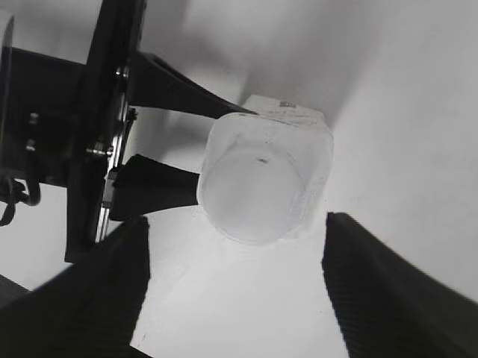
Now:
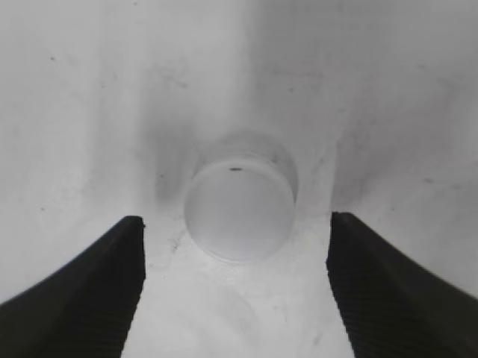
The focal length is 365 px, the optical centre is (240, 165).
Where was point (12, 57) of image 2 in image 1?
[373, 137]
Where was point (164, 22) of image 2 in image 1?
[461, 152]
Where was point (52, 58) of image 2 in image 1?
[394, 145]
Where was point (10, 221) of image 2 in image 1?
[320, 208]
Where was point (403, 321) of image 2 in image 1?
on the gripper
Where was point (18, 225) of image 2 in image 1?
[323, 212]
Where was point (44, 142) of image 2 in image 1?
[365, 179]
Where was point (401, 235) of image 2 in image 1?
out of view
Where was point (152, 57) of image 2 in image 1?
[446, 164]
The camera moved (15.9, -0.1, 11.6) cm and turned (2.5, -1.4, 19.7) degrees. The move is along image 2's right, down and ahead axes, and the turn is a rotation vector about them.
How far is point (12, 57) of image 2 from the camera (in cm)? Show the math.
Match in image 1: (373, 137)
Lens distortion: small
Without the rotation = (373, 137) rotated by (-2.5, 1.4, -19.7) degrees = (368, 108)
Parallax in x = 368 − 12 = 356 px
Pixels from centre = 368 − 240 = 128 px
Depth = (focal length × move right − pixels from centre × move ahead) ÷ parallax = (365 × 15.9 − 128 × 11.6) ÷ 356 = (5803.5 − 1484.8) ÷ 356 = 4318.7 ÷ 356 = 12.1 cm
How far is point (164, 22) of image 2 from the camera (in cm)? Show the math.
Match in image 1: (461, 152)
Lens distortion: small
Without the rotation = (461, 152) rotated by (-2.5, 1.4, -19.7) degrees = (457, 92)
Parallax in x = 457 − 164 = 293 px
Pixels from centre = 457 − 240 = 217 px
Depth = (focal length × move right − pixels from centre × move ahead) ÷ parallax = (365 × 15.9 − 217 × 11.6) ÷ 293 = (5803.5 − 2517.2) ÷ 293 = 3286.3 ÷ 293 = 11.2 cm
